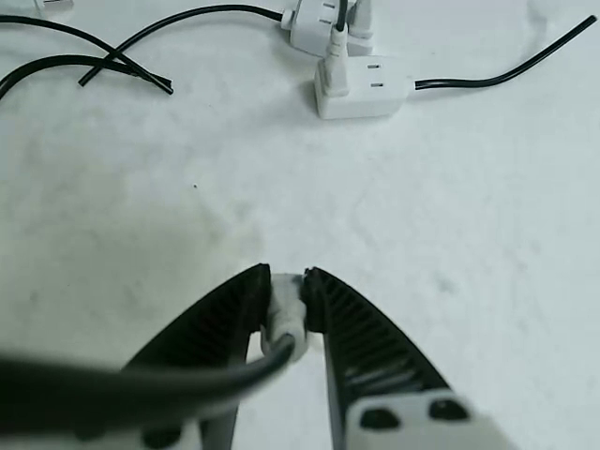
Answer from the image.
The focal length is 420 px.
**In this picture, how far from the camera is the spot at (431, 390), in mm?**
approx. 83 mm

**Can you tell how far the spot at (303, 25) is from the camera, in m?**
approx. 0.243 m

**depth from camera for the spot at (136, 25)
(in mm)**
approx. 252 mm

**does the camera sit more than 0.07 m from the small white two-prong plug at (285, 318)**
yep

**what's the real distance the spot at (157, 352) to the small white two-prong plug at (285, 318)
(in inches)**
approx. 1.5 in

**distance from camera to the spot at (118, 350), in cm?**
approx. 19.6 cm

